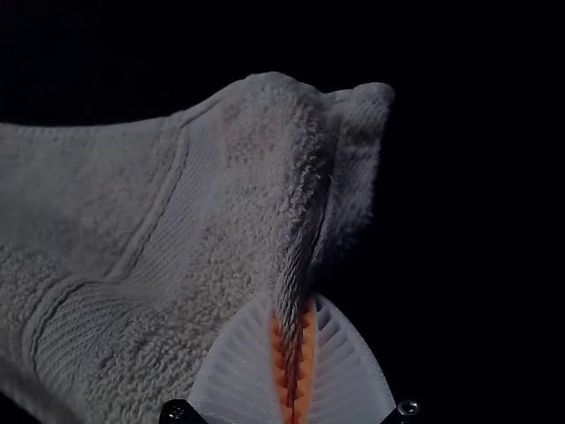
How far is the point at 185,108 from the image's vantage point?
9.37 inches
